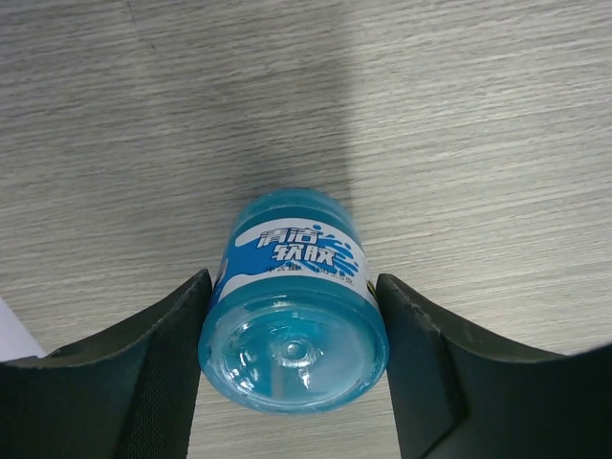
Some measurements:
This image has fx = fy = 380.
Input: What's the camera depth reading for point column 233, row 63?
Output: 0.141 metres
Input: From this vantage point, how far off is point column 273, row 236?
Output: 0.133 metres
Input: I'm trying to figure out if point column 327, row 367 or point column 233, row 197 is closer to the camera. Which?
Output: point column 327, row 367
